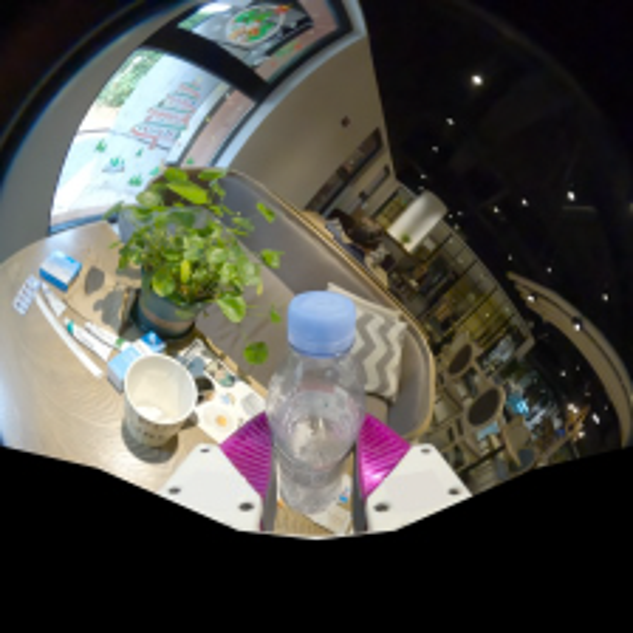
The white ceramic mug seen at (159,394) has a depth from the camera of 0.9 feet.
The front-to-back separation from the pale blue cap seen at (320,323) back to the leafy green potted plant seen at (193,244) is 0.7 feet.
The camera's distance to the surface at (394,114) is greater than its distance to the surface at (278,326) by 4.3 feet.
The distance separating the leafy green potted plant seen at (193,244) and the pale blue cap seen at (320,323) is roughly 1.0 feet.
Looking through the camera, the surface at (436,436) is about 8.0 feet away.
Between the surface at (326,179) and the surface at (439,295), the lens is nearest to the surface at (326,179).
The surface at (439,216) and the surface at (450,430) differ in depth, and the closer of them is the surface at (450,430).
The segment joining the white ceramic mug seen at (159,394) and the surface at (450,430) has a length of 11.8 feet.
